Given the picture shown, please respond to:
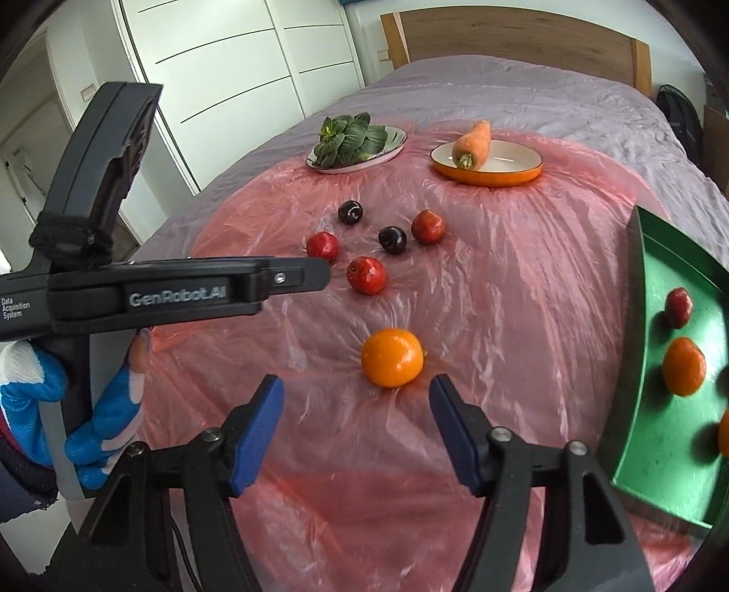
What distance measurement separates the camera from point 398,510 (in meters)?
0.123

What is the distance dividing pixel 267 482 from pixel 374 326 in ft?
0.448

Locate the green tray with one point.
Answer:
(638, 318)

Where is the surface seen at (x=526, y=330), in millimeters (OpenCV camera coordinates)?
(113, 17, 160)

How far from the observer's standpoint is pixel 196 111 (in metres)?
0.750

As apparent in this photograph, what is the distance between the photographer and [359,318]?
0.219 m

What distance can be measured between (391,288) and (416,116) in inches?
20.59

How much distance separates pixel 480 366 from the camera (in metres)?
0.164

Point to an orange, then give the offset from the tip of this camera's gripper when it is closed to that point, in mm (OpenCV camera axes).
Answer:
[391,358], offset (21, -3, 43)

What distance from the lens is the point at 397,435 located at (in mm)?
153

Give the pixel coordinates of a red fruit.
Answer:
(677, 307)

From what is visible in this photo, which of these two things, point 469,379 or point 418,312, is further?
point 418,312

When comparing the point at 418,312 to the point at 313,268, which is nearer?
the point at 313,268

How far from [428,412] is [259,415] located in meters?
0.107

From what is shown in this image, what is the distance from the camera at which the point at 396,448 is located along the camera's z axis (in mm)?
148

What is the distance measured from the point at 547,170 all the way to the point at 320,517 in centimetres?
46.8

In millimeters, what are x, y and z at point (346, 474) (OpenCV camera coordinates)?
(-5, 100, 145)

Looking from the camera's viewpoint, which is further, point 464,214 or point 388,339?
point 464,214

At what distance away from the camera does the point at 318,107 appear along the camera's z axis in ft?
4.102

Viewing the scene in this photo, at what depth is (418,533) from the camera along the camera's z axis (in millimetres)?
110
